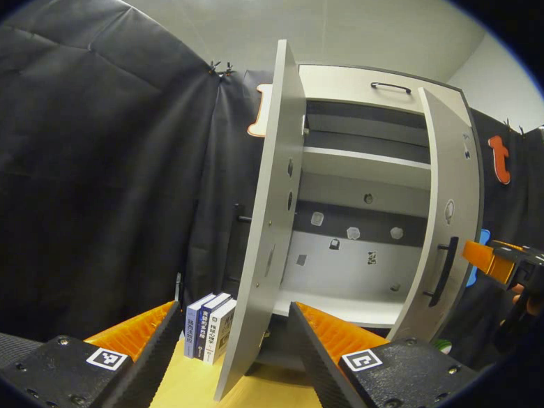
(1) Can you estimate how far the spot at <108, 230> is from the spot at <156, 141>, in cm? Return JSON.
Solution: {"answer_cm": 35.3}
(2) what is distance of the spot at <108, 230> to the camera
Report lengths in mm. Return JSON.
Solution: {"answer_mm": 475}
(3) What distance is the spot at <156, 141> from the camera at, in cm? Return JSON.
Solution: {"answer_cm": 61.9}
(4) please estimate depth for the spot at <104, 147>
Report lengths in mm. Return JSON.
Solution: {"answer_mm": 436}
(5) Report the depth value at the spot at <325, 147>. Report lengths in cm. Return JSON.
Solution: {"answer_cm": 74.4}
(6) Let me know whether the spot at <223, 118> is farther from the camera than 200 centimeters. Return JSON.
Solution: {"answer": false}
